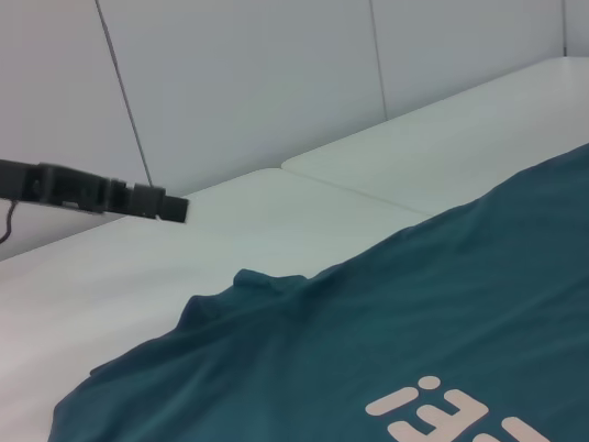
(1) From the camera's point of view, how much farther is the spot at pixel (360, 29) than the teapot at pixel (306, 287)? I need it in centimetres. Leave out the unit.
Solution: No teapot in view.
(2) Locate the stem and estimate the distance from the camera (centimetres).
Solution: No stem in this image.
